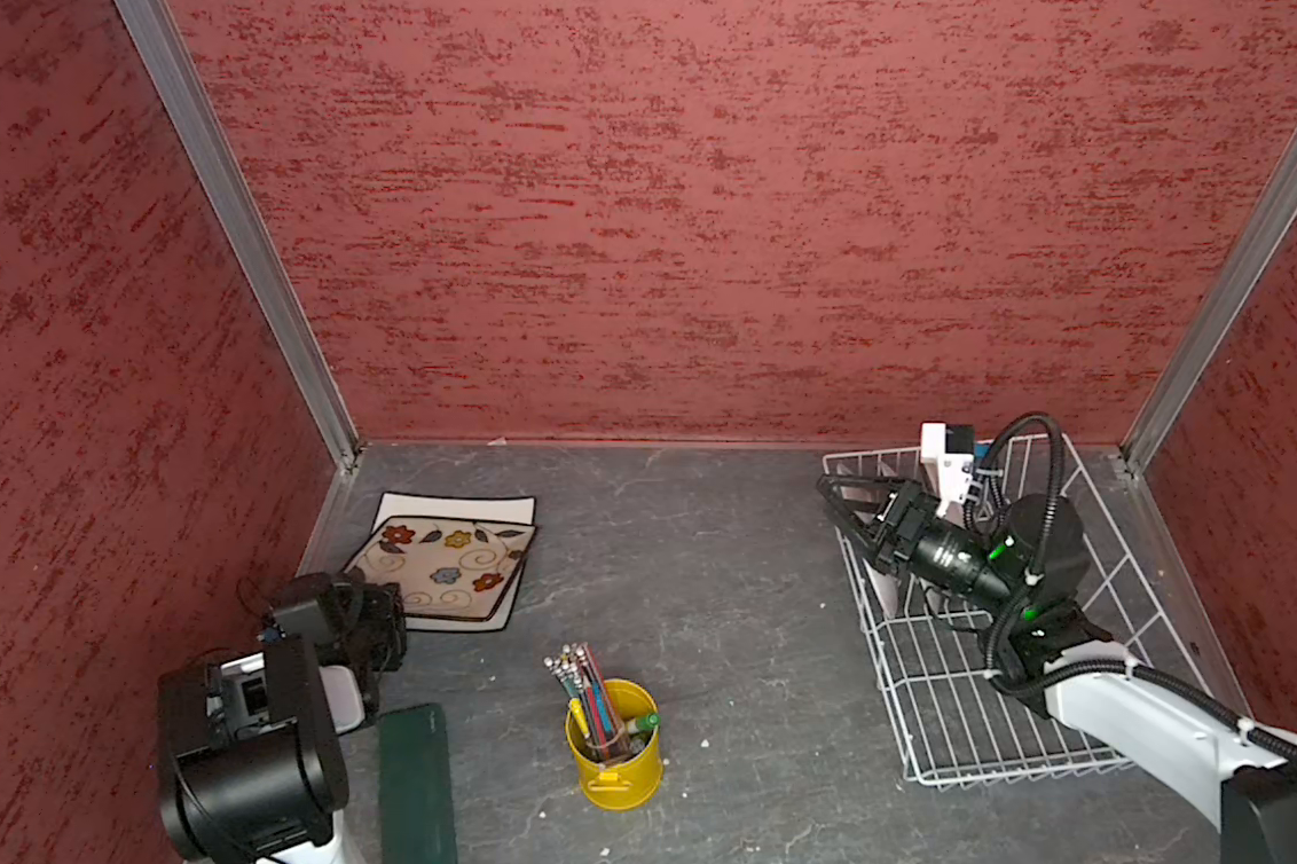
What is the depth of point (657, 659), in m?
1.01
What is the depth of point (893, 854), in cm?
86.7
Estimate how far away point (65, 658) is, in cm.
72.6
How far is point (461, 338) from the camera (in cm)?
113.2
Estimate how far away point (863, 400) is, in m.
1.22
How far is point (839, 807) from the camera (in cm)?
90.0
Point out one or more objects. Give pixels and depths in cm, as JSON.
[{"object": "coloured pencils bundle", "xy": [605, 731], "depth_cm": 84.2}, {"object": "yellow pencil cup", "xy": [626, 783], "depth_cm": 82.7}]
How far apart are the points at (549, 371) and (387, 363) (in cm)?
22.7
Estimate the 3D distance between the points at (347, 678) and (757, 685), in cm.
46.4
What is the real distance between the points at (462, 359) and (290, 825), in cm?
77.6
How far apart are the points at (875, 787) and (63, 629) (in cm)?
79.6
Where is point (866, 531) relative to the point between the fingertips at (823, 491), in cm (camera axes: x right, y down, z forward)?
2.6, 3.7, -7.7
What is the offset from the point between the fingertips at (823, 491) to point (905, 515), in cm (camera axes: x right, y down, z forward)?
6.0, 2.4, -7.6
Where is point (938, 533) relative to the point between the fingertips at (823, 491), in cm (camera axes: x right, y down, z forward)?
9.4, 3.9, -5.6
